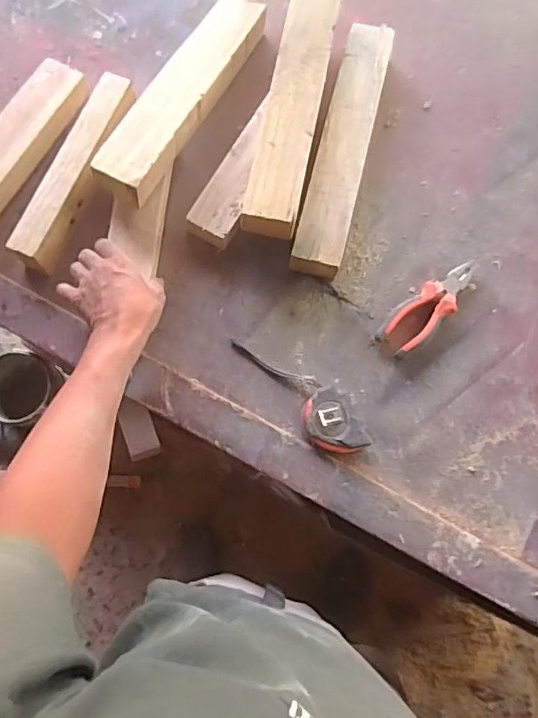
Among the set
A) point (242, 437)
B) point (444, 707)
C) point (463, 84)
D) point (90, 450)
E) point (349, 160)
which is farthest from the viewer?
point (444, 707)

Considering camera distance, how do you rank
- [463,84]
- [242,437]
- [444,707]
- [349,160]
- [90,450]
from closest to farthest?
[90,450], [242,437], [349,160], [463,84], [444,707]

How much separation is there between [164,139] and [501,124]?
486 mm

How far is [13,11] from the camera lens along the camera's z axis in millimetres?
812

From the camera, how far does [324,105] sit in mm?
745

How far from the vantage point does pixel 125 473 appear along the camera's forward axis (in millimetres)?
1445

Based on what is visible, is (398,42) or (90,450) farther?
(398,42)

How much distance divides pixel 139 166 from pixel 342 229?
256 mm

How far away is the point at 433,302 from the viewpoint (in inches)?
27.79

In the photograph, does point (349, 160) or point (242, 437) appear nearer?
point (242, 437)

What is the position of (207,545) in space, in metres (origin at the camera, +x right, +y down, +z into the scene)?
(-0.160, 0.483, 1.440)

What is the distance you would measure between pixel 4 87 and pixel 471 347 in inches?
28.85

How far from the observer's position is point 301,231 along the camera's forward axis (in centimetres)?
69.2

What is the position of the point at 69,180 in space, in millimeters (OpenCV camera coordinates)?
(-246, -219, 684)

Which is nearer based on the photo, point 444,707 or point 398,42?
point 398,42

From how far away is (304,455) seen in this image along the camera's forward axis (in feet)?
2.124

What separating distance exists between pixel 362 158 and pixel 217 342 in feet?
1.006

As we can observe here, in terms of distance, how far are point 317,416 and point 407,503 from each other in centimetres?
14.5

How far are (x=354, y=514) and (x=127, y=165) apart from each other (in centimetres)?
47.9

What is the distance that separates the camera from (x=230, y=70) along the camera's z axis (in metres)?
0.755

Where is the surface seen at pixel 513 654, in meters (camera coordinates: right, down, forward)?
(0.616, 0.743, 1.398)

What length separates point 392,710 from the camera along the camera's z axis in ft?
1.261

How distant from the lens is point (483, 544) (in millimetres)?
645
